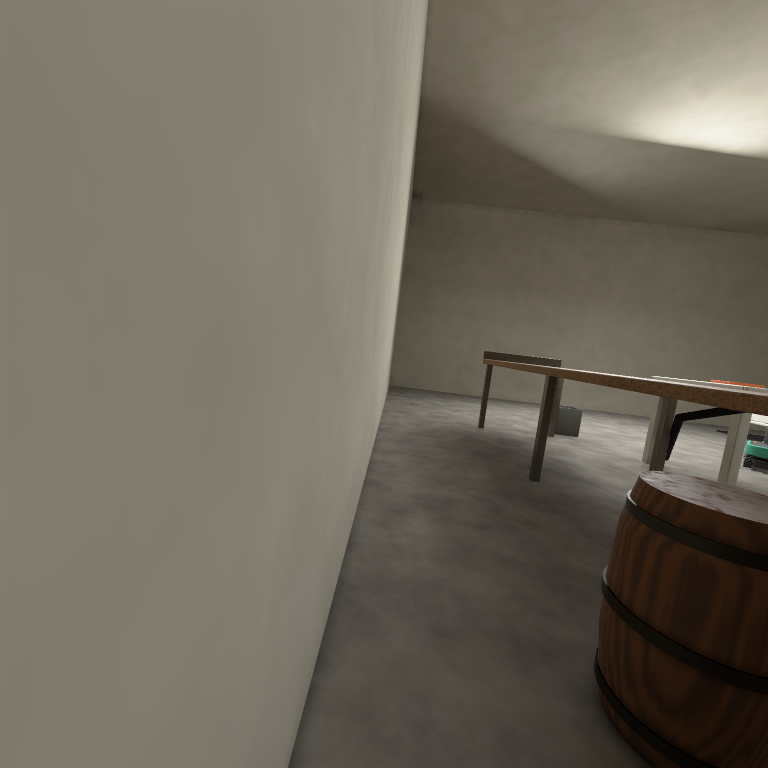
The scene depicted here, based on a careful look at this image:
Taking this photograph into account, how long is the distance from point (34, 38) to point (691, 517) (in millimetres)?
1057

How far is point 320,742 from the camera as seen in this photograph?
0.764 meters

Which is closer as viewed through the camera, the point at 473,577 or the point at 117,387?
the point at 117,387

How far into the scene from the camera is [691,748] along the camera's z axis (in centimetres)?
74.0

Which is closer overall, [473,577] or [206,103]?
[206,103]

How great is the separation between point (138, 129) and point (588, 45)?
16.787 ft

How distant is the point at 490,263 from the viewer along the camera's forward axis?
762.8 centimetres

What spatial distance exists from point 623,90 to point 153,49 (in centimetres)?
572.3

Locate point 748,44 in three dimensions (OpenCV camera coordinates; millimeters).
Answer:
(3371, -3140, 3318)

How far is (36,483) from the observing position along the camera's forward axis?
0.124 meters

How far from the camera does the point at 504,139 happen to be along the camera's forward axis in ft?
16.996

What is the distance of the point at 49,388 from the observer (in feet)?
0.409

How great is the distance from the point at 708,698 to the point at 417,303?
7.449 m

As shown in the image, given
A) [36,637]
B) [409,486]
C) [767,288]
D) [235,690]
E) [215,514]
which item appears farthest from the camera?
[767,288]

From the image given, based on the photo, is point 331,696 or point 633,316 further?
point 633,316

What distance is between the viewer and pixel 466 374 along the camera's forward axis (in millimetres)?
7884

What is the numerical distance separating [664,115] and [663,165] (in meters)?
1.282

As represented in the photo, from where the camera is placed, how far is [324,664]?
0.949m

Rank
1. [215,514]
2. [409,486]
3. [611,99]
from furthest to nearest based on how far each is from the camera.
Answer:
[611,99]
[409,486]
[215,514]

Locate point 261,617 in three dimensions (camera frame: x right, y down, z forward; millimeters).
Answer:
(-140, 267, 410)

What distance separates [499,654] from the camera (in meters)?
1.048

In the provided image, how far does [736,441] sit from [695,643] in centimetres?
279.5

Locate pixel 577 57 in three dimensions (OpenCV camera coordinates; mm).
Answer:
(1981, -3343, 3673)
